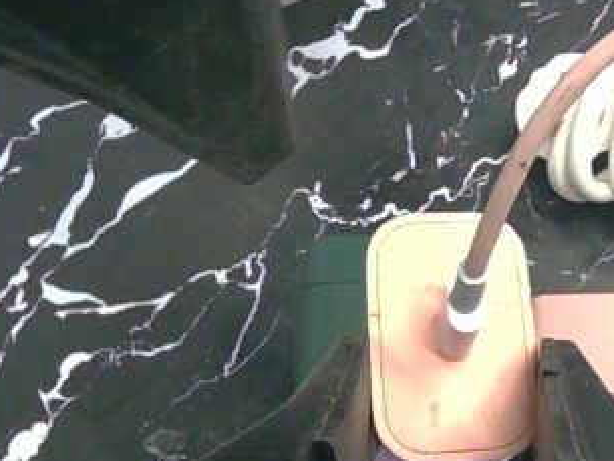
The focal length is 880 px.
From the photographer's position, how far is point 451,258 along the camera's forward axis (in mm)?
145

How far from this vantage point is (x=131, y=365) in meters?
0.285

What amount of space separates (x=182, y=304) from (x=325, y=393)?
0.176 m

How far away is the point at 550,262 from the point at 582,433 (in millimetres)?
181

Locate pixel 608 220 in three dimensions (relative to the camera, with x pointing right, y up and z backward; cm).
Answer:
(9.8, 0.3, -27.3)

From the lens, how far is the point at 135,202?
30.7 centimetres

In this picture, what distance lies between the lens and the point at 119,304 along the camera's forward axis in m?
0.293

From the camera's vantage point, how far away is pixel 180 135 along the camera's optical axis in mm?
137

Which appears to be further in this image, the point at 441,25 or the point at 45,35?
the point at 441,25

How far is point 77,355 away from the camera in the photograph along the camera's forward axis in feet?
0.951

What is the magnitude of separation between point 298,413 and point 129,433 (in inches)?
7.03

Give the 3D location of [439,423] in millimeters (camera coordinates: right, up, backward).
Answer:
(21, -30, -135)

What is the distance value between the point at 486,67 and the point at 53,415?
0.586 feet

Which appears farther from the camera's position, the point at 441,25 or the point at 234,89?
the point at 441,25

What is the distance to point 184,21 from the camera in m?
0.124

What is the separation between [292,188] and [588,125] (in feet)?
0.334

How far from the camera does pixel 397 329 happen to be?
141 millimetres

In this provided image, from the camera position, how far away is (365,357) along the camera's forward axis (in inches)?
5.54

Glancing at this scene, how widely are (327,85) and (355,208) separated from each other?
48 mm

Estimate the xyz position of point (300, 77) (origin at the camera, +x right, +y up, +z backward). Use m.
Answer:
(0.000, 0.053, -0.314)
